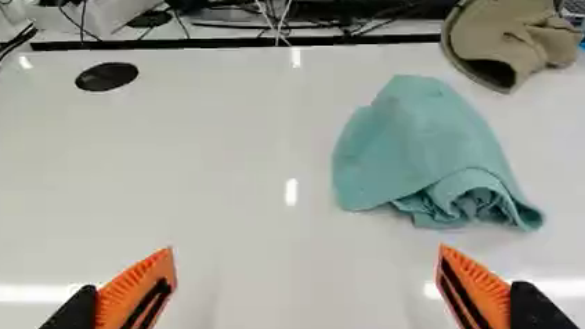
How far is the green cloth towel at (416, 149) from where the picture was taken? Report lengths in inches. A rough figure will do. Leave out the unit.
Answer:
12
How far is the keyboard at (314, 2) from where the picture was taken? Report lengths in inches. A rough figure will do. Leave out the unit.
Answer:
24
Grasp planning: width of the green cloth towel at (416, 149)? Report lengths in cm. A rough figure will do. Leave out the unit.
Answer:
16
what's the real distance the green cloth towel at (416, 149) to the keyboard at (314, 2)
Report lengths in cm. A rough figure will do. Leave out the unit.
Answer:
44
